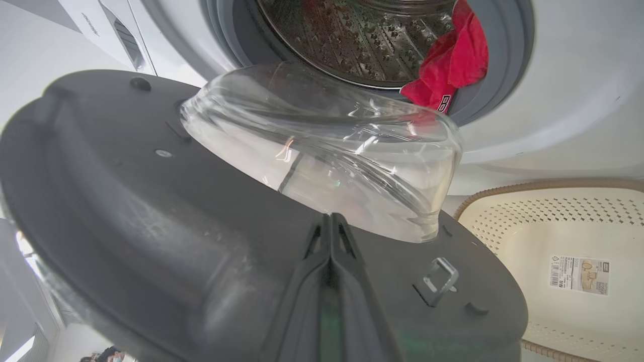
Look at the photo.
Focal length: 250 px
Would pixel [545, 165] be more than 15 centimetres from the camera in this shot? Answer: yes
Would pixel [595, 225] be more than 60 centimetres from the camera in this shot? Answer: no
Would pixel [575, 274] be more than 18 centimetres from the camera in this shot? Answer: yes
